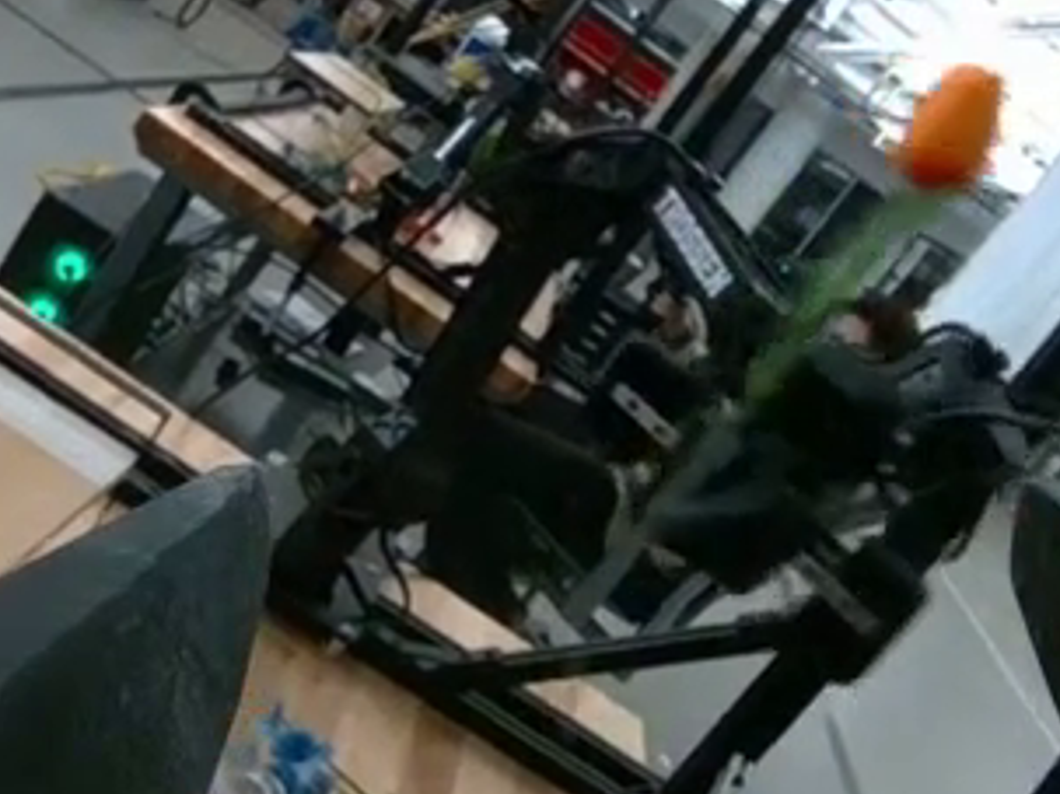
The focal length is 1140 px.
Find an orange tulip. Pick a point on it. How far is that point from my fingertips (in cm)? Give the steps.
Where the fingertips would meet: at (661, 535), depth ≈ 11.0 cm
Orange tulip: at (942, 155), depth ≈ 38.1 cm
Ahead = object depth - fingertip depth = 38.1 - 11.0 = 27.1 cm
Right of the fingertips ≈ 12.0 cm
Down from the fingertips ≈ -8.0 cm
Straight-line distance = sqrt(ahead^2 + right^2 + down^2) = sqrt(27.1^2 + 12.0^2 + (-8.0)^2) = 30.7 cm
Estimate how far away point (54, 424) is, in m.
0.620
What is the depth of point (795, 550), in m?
0.515
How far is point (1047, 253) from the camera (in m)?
4.404
